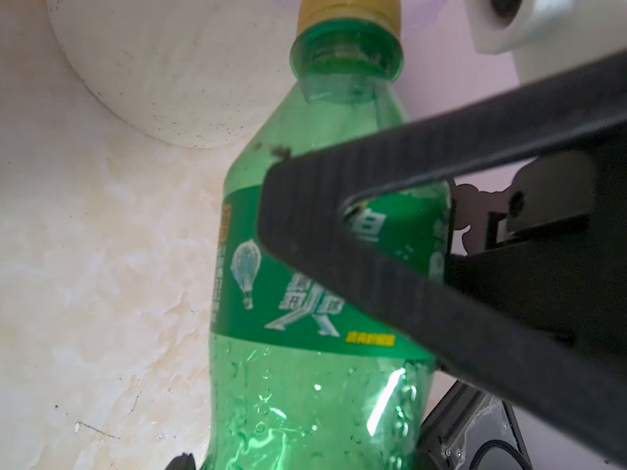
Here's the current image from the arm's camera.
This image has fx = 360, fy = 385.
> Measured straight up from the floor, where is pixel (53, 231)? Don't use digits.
Zero centimetres.
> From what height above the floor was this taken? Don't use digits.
Thirty-three centimetres.
